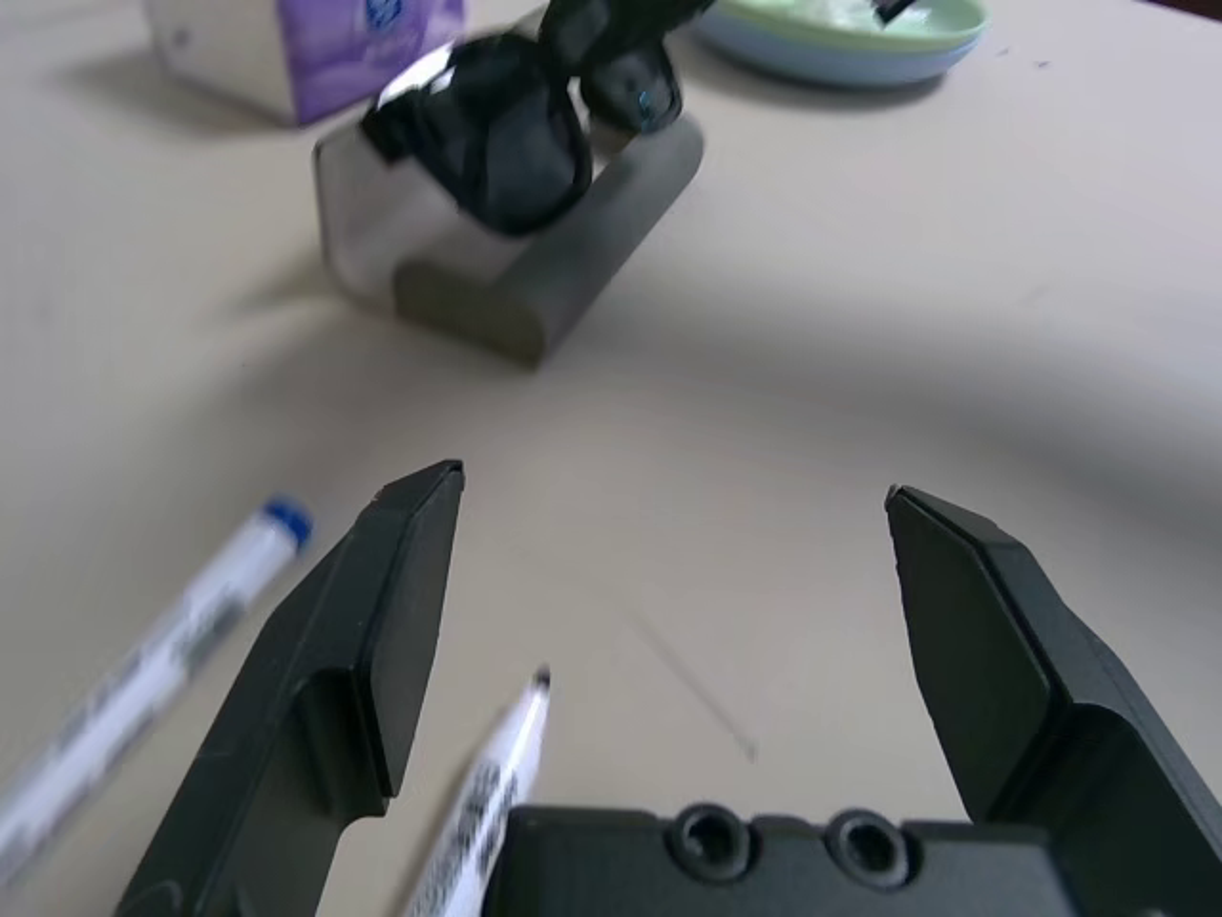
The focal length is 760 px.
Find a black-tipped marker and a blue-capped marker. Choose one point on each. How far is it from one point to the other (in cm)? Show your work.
Black-tipped marker: at (487, 791), depth ≈ 16.2 cm
Blue-capped marker: at (144, 669), depth ≈ 16.3 cm
Difference in the image plane ≈ 8.0 cm
Depth difference = 16.3 − 16.2 = 0.1 cm
Total distance = √(difference in the image plane² + depth difference²) = √(8.0² + 0.1²) = 8.0 cm
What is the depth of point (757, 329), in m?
0.286
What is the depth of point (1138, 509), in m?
0.246
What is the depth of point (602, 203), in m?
0.283
